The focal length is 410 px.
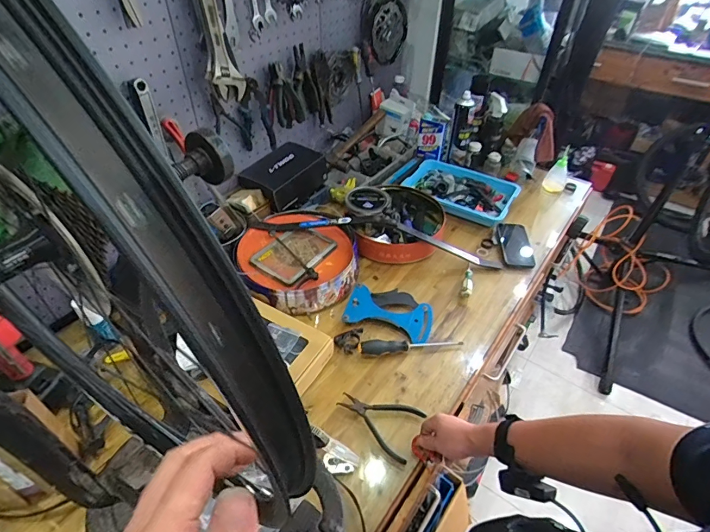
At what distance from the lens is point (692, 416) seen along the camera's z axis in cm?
171.3

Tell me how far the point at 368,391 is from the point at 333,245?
362mm

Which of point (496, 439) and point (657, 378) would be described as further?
point (657, 378)

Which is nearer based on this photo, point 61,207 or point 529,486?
point 529,486

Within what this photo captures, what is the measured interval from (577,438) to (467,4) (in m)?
1.31

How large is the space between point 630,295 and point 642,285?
25.2 cm

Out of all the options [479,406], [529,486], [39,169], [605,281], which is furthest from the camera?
[605,281]

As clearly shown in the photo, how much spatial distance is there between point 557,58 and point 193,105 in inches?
53.54

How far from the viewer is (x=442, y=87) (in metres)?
1.57

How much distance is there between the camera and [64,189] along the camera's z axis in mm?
724

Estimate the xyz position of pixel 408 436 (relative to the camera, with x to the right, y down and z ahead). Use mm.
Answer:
(96, 309, 748)

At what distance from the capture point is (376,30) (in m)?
1.28

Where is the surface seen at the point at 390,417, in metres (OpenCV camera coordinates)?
(0.066, 0.282, 0.770)

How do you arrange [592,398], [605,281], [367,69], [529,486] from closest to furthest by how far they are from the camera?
[529,486] < [367,69] < [592,398] < [605,281]

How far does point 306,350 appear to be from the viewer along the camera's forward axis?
0.81m

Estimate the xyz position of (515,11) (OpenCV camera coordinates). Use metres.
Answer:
(0.509, -0.808, 1.313)

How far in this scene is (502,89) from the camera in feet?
4.87

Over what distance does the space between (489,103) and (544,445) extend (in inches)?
48.00

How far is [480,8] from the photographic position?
1.28 meters

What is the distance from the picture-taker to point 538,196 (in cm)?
137.8

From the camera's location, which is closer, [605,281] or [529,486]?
[529,486]

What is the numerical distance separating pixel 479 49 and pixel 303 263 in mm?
1014

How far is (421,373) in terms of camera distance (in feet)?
2.80
